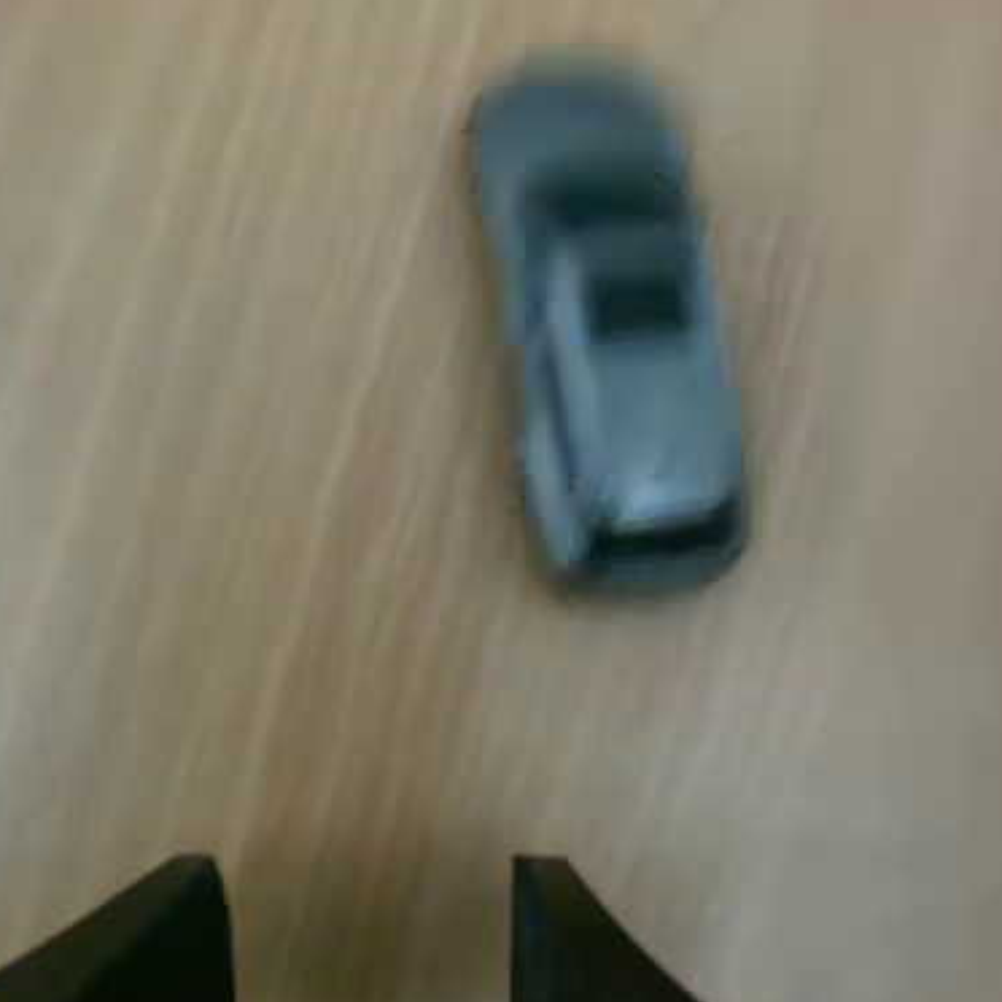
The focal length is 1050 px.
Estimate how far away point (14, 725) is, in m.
0.132
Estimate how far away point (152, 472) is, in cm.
13.6
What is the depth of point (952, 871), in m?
0.144
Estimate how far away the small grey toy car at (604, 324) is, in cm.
12.6
